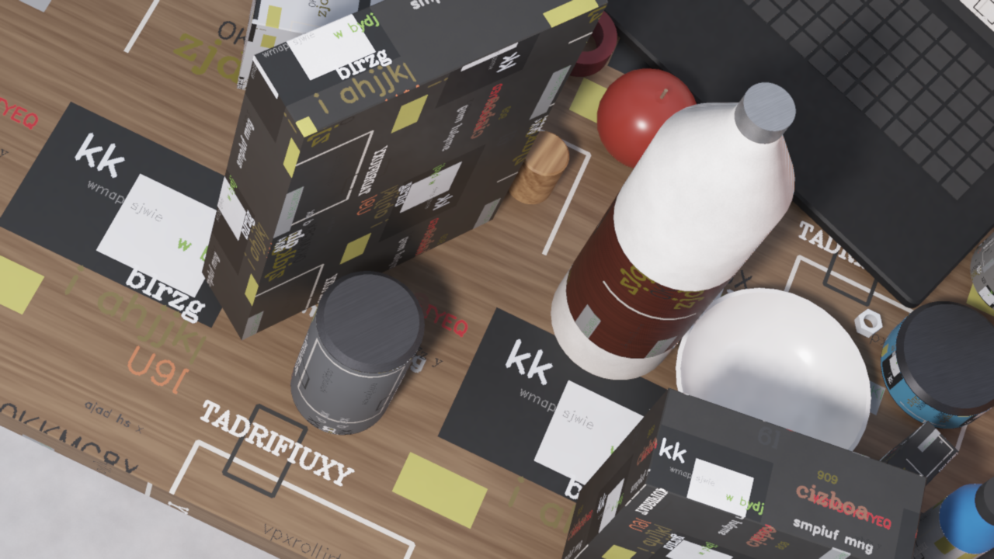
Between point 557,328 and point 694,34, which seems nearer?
point 557,328

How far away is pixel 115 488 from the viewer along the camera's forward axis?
2055 millimetres

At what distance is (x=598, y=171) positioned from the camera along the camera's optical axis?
143.9cm

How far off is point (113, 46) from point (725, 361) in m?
0.470

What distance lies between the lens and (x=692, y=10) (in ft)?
4.911

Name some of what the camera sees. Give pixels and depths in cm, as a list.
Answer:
- can (356, 352): 121.1 cm

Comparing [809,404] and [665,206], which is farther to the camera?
[809,404]

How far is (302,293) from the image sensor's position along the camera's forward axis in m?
1.309

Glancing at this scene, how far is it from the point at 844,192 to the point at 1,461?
972 millimetres

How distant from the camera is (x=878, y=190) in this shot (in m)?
1.471

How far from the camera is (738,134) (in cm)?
112.8

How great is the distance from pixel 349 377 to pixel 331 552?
130 mm

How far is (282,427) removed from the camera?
4.300ft

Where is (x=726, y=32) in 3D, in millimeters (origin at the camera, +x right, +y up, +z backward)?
(168, 181, -1496)

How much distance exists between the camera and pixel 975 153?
1.502m

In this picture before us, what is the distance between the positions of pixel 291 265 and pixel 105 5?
279mm

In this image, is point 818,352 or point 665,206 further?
point 818,352

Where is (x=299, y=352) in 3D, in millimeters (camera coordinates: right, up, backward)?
(-129, -48, -1334)
